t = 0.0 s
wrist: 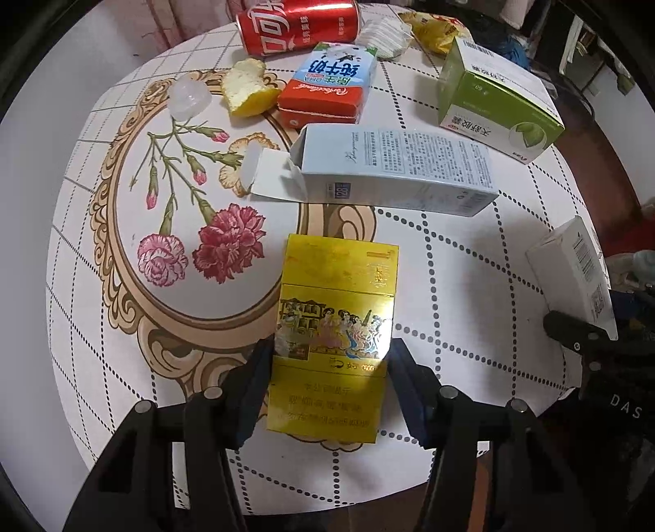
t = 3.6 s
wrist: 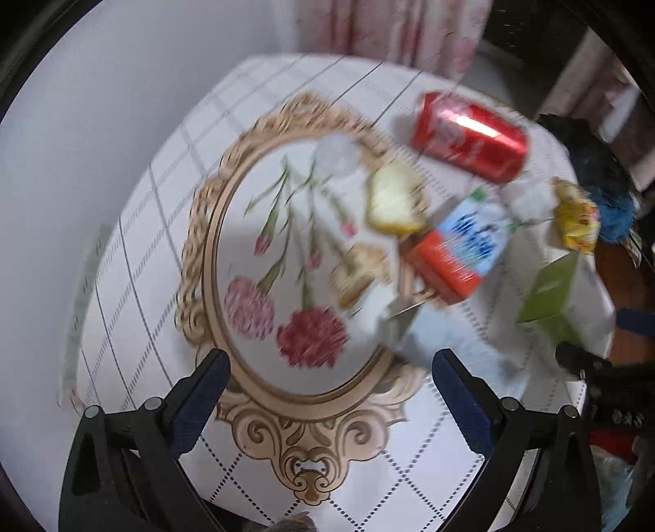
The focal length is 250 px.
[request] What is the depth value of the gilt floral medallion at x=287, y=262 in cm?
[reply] ~17.6 centimetres
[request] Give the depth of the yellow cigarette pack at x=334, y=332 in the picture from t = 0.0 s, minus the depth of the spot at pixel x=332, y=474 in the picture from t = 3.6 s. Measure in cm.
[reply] -3.3 centimetres
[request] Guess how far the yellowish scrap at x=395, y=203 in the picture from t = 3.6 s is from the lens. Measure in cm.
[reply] ~18.1 centimetres
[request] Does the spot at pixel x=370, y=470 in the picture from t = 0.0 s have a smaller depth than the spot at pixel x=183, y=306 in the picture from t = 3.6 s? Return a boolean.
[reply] true
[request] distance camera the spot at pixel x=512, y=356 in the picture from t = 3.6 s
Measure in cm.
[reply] ~15.0 centimetres
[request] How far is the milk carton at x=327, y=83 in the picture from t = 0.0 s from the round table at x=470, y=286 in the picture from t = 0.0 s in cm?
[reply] ~14.5 centimetres
